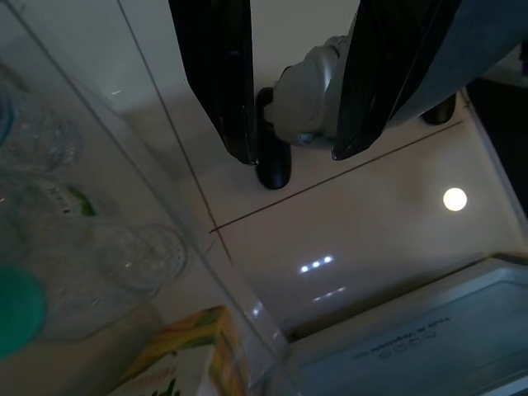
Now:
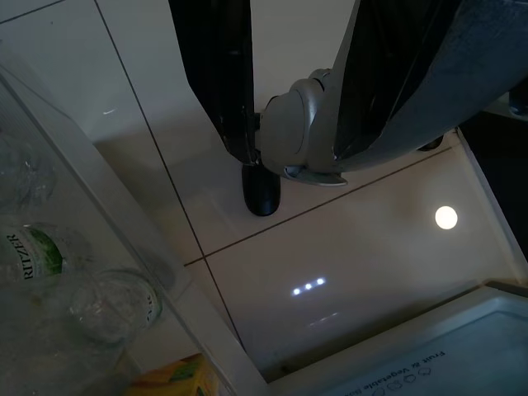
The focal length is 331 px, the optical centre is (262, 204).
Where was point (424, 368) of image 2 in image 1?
[429, 332]
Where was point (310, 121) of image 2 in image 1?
[325, 87]
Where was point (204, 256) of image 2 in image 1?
[216, 228]
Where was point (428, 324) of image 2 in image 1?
[434, 293]
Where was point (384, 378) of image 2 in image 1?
[390, 342]
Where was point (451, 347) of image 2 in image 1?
[456, 314]
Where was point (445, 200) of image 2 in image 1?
[454, 178]
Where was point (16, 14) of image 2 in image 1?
out of view
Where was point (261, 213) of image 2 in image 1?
[272, 186]
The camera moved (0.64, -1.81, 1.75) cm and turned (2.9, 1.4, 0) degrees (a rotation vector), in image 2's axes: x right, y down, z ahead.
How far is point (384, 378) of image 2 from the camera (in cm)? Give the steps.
Match in image 1: (390, 342)
Lens distortion: small
With the camera's turn undone = (390, 342) rotated by (-2.9, -1.4, 0) degrees = (384, 361)
Disparity in y = 361 - 378 = -17 px
Pixels from centre = 361 - 204 = 157 px
Depth = (focal length * move down - pixels from centre * move ahead) / disparity = (331 * (-1.81) - 157 * 1.75) / (-17) = (-599.11 - 274.75) / (-17) = -873.86 / (-17) = 51.4 cm
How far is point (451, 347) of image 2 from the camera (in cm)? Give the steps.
Match in image 1: (456, 314)
Lens distortion: small
With the camera's turn undone = (456, 314) rotated by (-2.9, -1.4, 0) degrees = (449, 331)
Disparity in y = 331 - 347 = -16 px
Pixels from centre = 331 - 204 = 127 px
Depth = (focal length * move down - pixels from centre * move ahead) / disparity = (331 * (-1.81) - 127 * 1.75) / (-16) = (-599.11 - 222.25) / (-16) = -821.36 / (-16) = 51.3 cm
